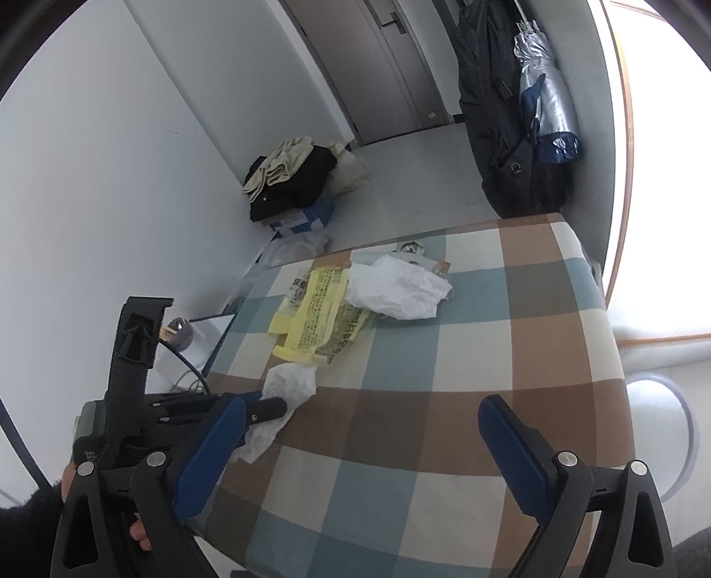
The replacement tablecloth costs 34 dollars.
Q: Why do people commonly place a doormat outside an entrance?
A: A doormat allows people to wipe dirt and moisture from their shoes before they enter.
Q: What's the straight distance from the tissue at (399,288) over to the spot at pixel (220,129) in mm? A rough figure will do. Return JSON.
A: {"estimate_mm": 1508}
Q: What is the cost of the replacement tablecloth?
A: 34 dollars
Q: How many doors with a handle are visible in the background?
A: One door
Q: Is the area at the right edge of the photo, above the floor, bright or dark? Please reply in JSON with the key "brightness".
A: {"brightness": "bright"}
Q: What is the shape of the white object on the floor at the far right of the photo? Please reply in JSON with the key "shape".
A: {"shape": "round"}
